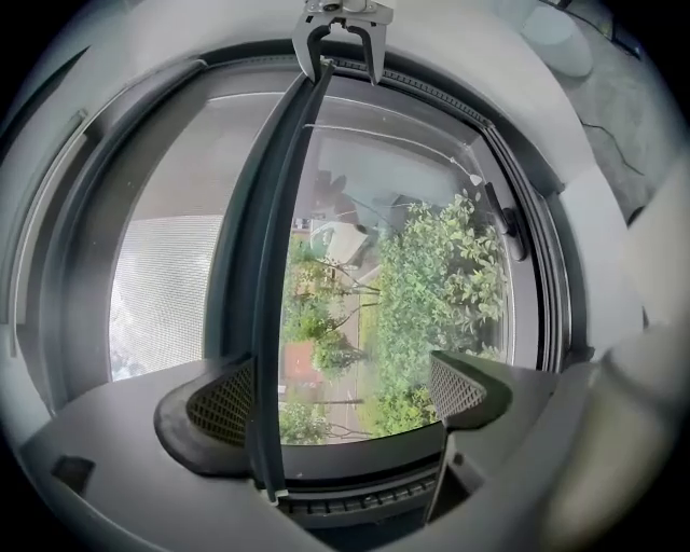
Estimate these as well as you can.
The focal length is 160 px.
Prompt: am i right that the spot at pixel (274, 138) is further from camera than the spot at pixel (242, 300)
Response: yes

Prompt: How far back from the lens is the spot at pixel (242, 252)? Round it.
Response: It's 7 cm away.

Prompt: The spot at pixel (234, 254) and the spot at pixel (286, 175): which is further from the camera?
Response: The spot at pixel (286, 175) sits farther back.

Prompt: Is the gap between the camera and the spot at pixel (229, 332) smaller than 3 cm?
Response: no

Prompt: What's the depth to the spot at pixel (220, 247)? Round it.
Response: It's about 7 cm away.

